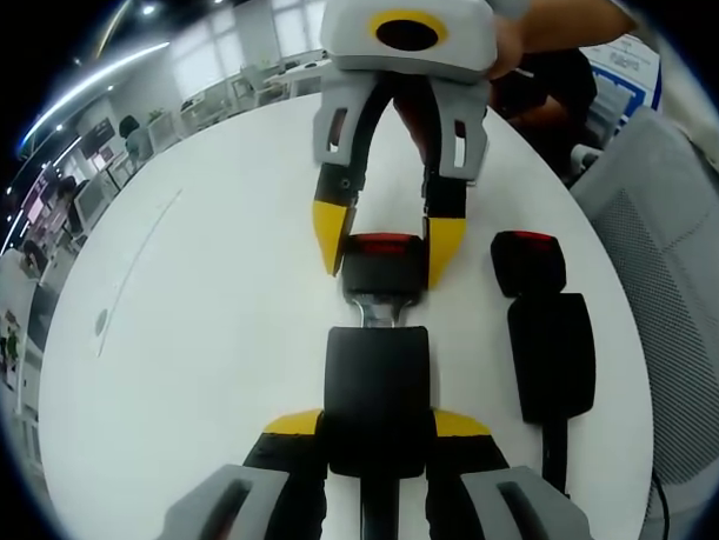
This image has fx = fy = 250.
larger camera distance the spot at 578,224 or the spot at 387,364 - the spot at 578,224
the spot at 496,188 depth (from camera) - 22.1 cm
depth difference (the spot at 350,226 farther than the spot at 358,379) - 5.5 cm
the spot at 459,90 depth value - 10.2 cm
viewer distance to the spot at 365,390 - 9.4 cm
